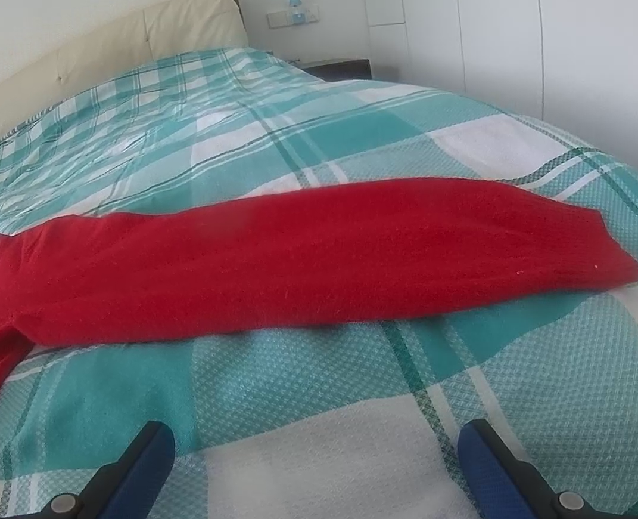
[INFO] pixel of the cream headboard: column 100, row 55
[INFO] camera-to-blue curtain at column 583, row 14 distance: no blue curtain visible
